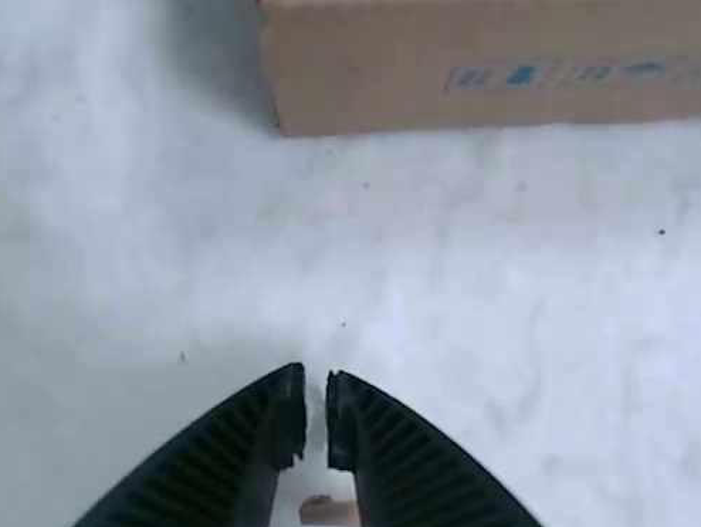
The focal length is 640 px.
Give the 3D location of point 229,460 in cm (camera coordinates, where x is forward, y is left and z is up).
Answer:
(10.4, 2.0, -3.2)

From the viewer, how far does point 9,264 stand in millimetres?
155

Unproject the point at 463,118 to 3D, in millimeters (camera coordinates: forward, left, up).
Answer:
(158, -28, 35)

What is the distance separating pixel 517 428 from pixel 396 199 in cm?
6.5

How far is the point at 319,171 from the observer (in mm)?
167

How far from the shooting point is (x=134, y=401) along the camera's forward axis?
14.8 centimetres

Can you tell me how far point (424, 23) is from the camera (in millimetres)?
110

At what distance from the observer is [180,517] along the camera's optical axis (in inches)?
3.59

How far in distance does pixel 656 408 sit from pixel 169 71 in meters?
0.149

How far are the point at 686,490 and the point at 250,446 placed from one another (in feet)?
0.364

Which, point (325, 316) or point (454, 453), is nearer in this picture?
point (454, 453)

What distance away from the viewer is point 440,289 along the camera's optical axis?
0.162m

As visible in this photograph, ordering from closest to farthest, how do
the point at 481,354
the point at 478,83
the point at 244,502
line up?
the point at 244,502
the point at 478,83
the point at 481,354

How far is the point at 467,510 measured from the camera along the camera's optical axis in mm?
93

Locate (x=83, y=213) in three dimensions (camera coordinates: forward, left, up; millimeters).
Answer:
(160, 66, 12)

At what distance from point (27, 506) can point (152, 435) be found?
29 mm

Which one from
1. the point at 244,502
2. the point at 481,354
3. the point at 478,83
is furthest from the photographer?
the point at 481,354

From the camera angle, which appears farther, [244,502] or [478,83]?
[478,83]

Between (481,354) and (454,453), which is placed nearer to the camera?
(454,453)

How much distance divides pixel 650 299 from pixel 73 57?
157 mm

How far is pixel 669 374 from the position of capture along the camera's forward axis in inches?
6.22

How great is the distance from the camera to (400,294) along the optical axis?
161 mm

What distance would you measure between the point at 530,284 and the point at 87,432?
4.39 inches
